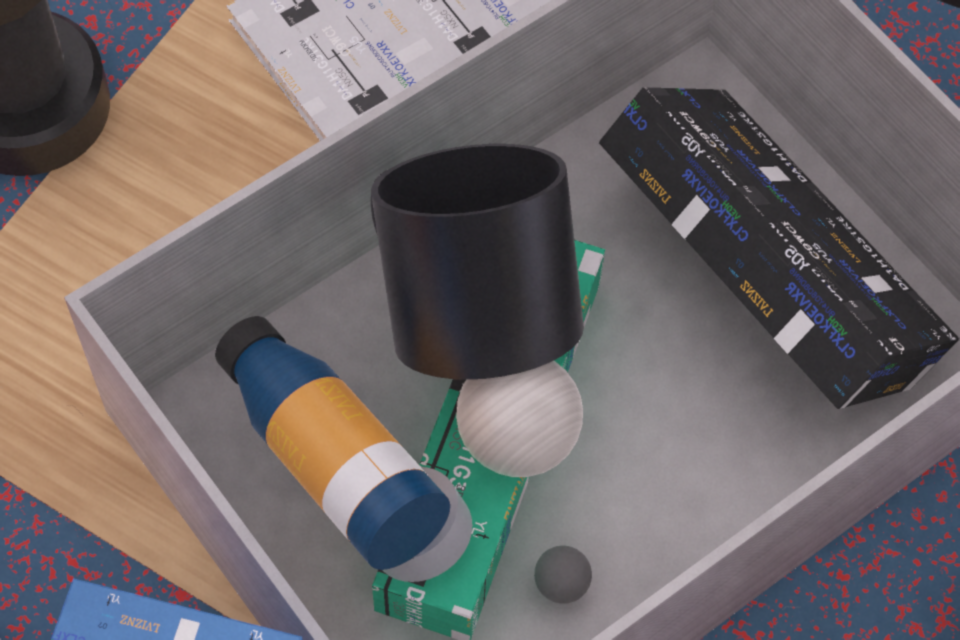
how far away is the box at (778, 243) from the bottle at (333, 445)
Use inches. Tell me briefly. About 9.1 inches.
Can you tell how far the bottle at (333, 445) is from the camera in inches? Tell me briefly. 33.3 inches.
I'd like to know the distance between the spot at pixel (358, 105) and the ball at (521, 420). Use inches. Tell me briefly. My estimate is 9.5 inches.
Tell me how far into the scene the ball at (521, 420) sits, measured from the camera. Use inches. Tell me briefly. Somewhere near 34.0 inches.
